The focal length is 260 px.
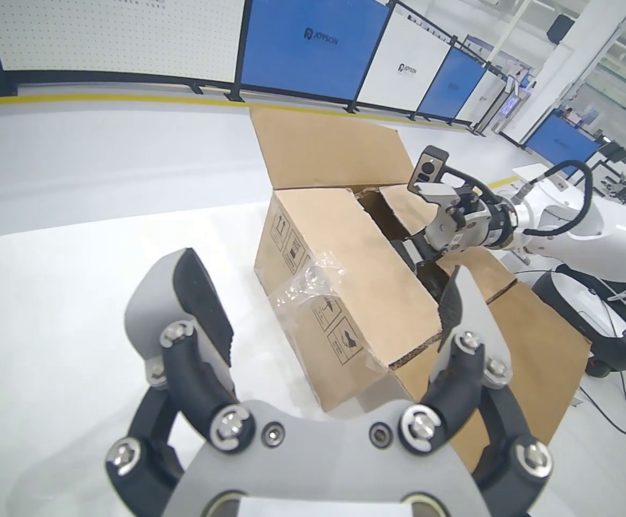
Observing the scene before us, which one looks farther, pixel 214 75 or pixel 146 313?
pixel 214 75

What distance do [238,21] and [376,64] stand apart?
160.5cm

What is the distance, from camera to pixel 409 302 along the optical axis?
0.846 feet

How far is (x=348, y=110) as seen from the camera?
2.938 meters

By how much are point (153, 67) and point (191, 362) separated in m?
2.425

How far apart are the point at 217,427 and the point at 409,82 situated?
411.3 centimetres

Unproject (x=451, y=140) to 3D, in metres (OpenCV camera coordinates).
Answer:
(2.173, -1.847, 3.821)

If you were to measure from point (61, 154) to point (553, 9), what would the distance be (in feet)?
26.828

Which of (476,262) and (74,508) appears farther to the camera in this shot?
(476,262)

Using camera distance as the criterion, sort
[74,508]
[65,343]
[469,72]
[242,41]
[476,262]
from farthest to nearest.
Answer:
[469,72] → [242,41] → [476,262] → [65,343] → [74,508]

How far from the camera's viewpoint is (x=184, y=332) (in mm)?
72

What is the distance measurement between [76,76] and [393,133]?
86.07 inches

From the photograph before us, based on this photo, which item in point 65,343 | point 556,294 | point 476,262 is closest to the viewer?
point 65,343

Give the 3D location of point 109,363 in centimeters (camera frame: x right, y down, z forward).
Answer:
(-22.9, 11.7, 28.8)

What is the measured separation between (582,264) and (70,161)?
6.057 feet

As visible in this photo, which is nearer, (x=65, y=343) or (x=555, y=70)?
(x=65, y=343)

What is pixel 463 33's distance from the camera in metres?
4.823

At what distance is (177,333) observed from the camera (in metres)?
0.071

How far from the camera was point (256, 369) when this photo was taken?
33.4cm

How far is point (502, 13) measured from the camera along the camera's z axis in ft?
14.691

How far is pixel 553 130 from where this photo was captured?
17.293 ft

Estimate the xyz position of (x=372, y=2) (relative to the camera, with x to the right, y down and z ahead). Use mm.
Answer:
(526, -2350, 2157)

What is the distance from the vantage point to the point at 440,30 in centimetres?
272.4
